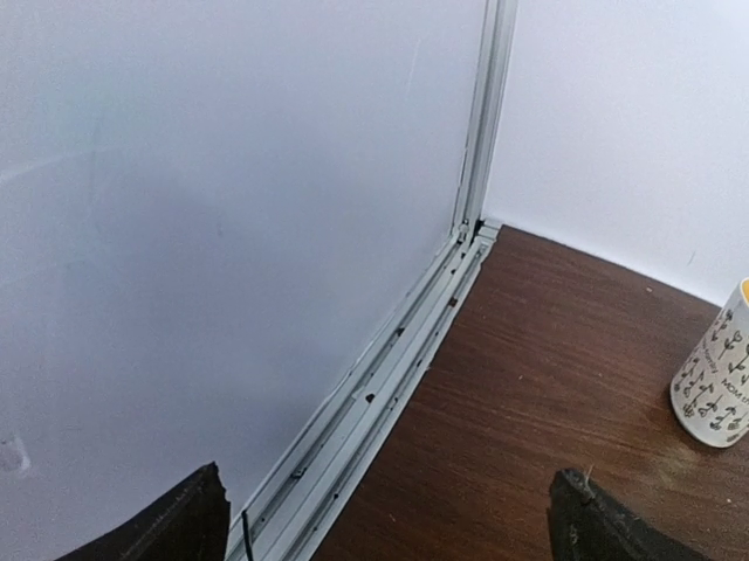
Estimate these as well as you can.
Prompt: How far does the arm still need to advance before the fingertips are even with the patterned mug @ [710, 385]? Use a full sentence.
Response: Only counting the approach direction, the patterned mug @ [710, 385] is forward of the fingertip plane by 11.4 cm.

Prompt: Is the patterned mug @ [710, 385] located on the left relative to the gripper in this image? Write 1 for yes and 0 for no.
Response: 0

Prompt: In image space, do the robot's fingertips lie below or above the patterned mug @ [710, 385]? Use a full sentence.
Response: The robot's fingertips appear below the patterned mug @ [710, 385] in the frame.

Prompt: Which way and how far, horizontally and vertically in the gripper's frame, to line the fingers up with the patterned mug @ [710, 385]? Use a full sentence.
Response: In the end effector's frame, pointing the fingers straight at the patterned mug @ [710, 385] calls for a shift of 24.6 cm right and 7.0 cm down.

